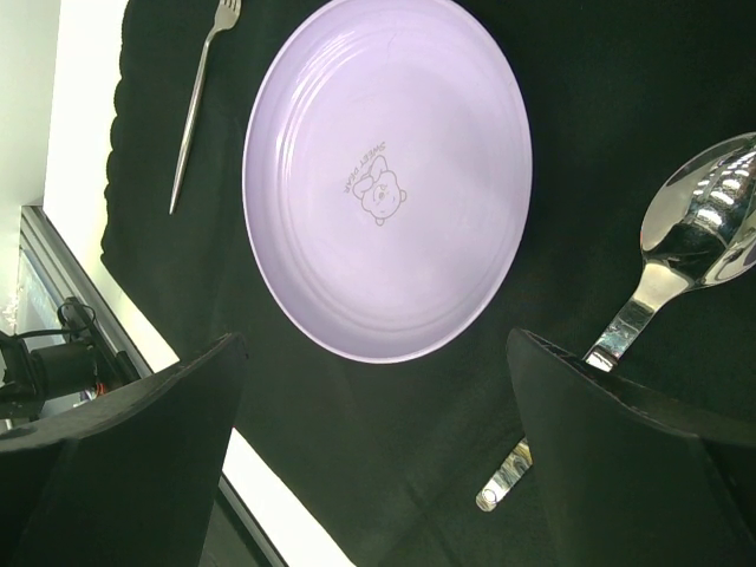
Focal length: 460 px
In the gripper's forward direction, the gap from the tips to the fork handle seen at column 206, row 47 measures 31.4 centimeters.
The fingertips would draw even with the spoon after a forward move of 6.0 centimeters.
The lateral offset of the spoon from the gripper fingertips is 13.3 centimeters right.
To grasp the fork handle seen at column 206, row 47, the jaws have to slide left.
